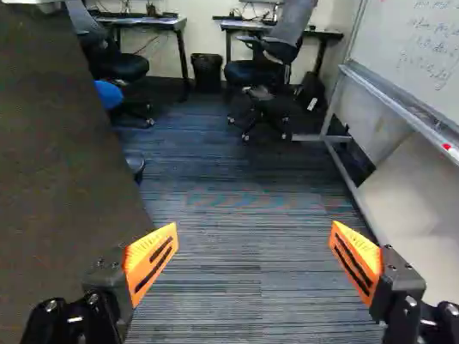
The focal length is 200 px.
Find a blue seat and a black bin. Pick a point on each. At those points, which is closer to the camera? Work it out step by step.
Blue seat: pixel (107, 94), depth ≈ 106.6 cm
Black bin: pixel (207, 70), depth ≈ 244.7 cm
Comparison: 106.6 < 244.7
Answer: blue seat
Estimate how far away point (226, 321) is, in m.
0.86
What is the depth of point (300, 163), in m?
1.66
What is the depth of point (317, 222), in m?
1.25
